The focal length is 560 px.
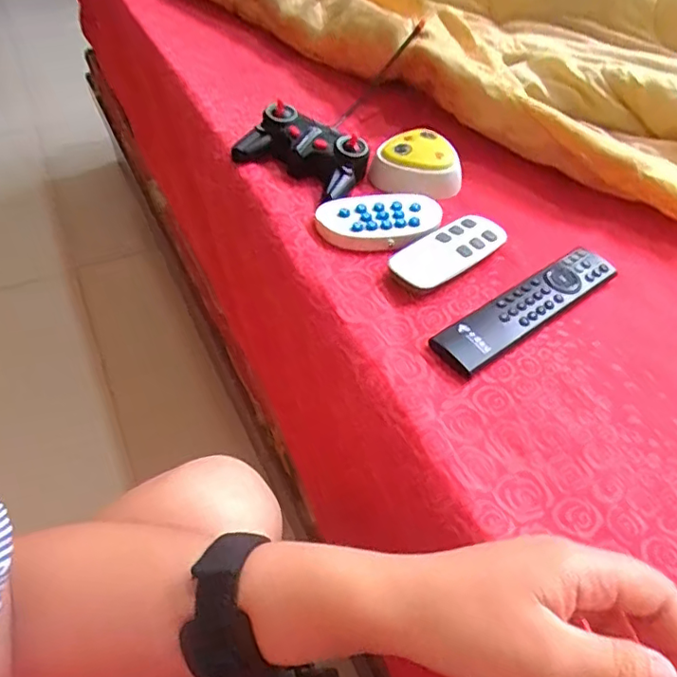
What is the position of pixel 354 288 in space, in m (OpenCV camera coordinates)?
(0.013, -0.041, 0.457)

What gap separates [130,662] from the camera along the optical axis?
0.946ft

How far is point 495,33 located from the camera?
30.49 inches

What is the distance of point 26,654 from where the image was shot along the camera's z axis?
273mm

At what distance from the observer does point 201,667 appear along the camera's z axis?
0.258 metres

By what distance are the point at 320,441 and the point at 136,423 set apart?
109.1 centimetres

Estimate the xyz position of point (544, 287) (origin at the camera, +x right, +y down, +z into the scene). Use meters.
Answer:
(0.168, -0.041, 0.455)

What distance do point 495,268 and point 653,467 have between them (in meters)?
0.198

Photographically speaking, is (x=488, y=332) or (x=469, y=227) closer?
(x=488, y=332)

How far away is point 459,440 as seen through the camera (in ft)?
1.203

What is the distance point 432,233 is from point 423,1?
0.477 metres

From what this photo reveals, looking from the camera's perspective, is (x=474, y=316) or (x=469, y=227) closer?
(x=474, y=316)

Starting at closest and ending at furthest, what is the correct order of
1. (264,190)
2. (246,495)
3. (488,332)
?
(246,495)
(488,332)
(264,190)

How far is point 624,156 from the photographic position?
0.521 m

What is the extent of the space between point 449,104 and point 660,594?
0.554 meters

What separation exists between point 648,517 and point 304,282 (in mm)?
302

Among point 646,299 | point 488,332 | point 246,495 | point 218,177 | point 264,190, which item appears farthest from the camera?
point 218,177

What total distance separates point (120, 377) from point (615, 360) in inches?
49.05

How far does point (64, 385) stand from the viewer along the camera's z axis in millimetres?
1410

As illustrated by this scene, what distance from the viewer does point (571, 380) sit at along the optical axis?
40.5 cm

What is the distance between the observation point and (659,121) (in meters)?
0.590

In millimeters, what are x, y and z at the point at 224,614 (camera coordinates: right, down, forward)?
(-52, 126, 254)

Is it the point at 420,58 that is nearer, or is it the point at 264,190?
the point at 264,190
